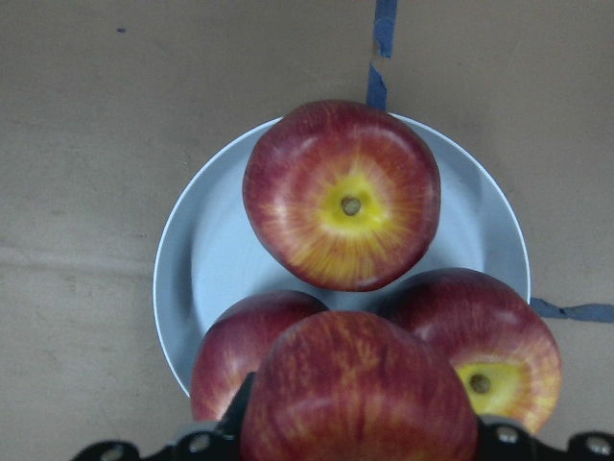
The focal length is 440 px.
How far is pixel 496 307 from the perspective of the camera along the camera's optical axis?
168 millimetres

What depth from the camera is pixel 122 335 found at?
0.242m

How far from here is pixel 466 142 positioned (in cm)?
22.2

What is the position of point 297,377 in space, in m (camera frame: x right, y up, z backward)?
(-0.004, -0.037, -0.108)

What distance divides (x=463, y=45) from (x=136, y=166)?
0.567ft

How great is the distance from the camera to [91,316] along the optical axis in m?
0.240

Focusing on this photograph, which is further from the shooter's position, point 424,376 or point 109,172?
point 109,172

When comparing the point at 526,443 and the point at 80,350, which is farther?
the point at 80,350

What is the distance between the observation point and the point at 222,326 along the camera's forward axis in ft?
0.621

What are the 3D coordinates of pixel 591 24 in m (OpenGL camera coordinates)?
(0.134, 0.098, -0.212)

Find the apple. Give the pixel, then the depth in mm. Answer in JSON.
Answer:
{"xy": [359, 395], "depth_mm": 101}

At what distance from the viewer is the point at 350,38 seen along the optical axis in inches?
8.43

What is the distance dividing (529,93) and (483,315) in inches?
4.69

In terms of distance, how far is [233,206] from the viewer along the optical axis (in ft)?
0.719

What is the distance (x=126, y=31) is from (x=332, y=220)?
14.5 centimetres

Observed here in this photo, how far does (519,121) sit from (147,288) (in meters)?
0.210

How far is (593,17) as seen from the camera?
0.693 ft
